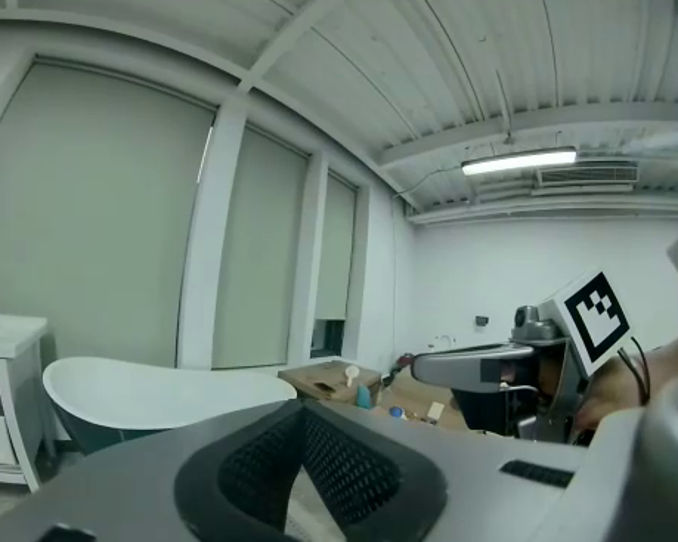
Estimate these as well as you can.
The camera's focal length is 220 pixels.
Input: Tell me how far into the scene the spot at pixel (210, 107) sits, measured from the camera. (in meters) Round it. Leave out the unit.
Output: 1.4
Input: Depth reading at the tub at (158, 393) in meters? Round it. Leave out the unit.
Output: 0.9
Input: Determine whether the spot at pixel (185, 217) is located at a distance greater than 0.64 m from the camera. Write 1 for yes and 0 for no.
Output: 1
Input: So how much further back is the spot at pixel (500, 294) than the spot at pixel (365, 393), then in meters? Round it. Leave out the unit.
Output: 1.6
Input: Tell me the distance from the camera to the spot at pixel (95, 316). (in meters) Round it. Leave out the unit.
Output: 0.8
